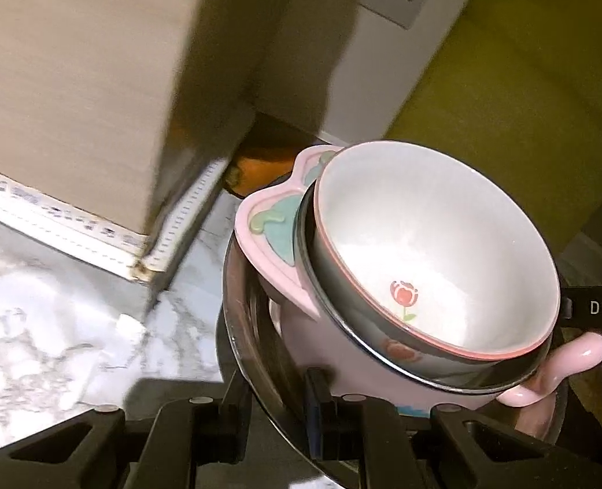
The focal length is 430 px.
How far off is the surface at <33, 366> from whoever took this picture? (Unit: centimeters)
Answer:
25.0cm.
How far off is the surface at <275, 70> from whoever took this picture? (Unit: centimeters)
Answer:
41.6cm.
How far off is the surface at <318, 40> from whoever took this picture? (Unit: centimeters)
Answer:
38.8cm.
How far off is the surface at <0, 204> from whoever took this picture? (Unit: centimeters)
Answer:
25.2cm.
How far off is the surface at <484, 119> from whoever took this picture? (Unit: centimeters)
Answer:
48.1cm.
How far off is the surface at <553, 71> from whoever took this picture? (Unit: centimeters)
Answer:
42.8cm.
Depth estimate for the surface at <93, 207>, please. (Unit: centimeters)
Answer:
25.3cm.
